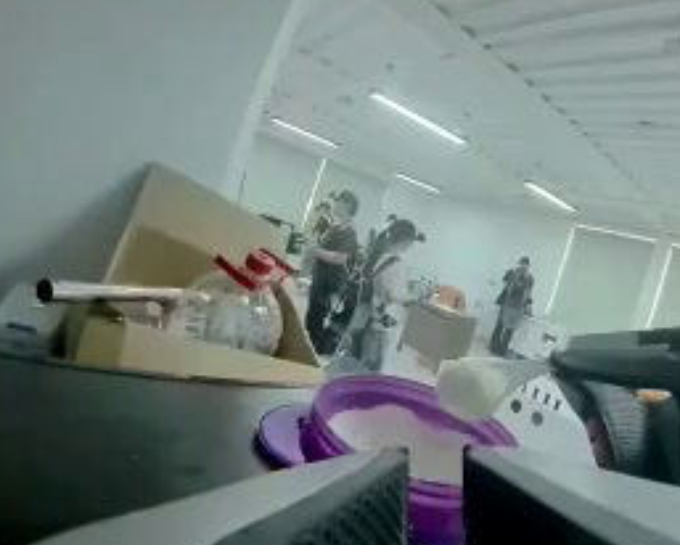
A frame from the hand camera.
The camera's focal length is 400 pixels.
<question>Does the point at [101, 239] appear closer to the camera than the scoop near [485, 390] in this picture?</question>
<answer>no</answer>
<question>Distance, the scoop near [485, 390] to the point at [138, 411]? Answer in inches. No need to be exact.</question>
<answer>about 17 inches</answer>
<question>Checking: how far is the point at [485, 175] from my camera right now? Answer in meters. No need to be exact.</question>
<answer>about 4.06 meters</answer>
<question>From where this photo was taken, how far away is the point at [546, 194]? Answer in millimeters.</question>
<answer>about 3643 millimeters</answer>
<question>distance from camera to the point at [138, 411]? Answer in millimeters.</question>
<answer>about 477 millimeters</answer>
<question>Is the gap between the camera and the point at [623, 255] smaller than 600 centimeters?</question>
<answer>yes</answer>
